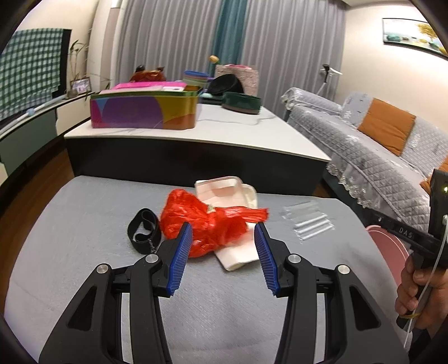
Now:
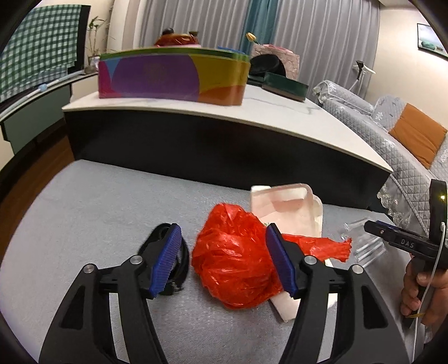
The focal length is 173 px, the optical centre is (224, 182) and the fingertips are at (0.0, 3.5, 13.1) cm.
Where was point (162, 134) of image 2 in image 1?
[140, 153]
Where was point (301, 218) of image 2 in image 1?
[237, 200]
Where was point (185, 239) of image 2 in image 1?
[156, 215]
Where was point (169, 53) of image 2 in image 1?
[141, 95]
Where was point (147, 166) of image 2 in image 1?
[129, 176]
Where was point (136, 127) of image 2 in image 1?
[121, 149]
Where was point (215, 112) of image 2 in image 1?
[174, 136]
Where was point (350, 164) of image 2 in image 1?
[289, 161]
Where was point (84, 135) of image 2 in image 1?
[81, 156]
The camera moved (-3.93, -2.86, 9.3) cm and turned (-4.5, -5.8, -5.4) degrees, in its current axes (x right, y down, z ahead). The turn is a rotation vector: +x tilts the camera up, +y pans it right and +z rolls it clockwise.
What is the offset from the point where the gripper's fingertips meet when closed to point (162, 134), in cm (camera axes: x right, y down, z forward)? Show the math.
In image 1: (140, 153)
Lens distortion: small
With the camera's turn undone = (140, 153) rotated by (4.5, 5.8, 5.4) degrees = (163, 134)
Disparity in x = 163 - 162 = 1 px, too small to triangulate
Depth by eye ≈ 19.9 cm
Right of the camera ≈ -7.7 cm
Down from the camera ≈ -6.0 cm
From the fingertips = (right, down, depth) - fingertips = (-7.7, -6.0, 19.9) - (0.0, 3.5, 13.1) = (-7.7, -9.5, 6.8) cm
Between the fingers? no
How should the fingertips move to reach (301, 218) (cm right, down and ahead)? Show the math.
In image 1: (237, 200)
Lens distortion: too large to triangulate
Depth by eye ≈ 17.0 cm
Right of the camera ≈ 8.4 cm
Down from the camera ≈ 3.9 cm
From the fingertips = (right, down, depth) - fingertips = (8.4, 3.9, 17.0) - (0.0, 3.5, 13.1) = (8.4, 0.4, 3.9) cm
Between the fingers? no
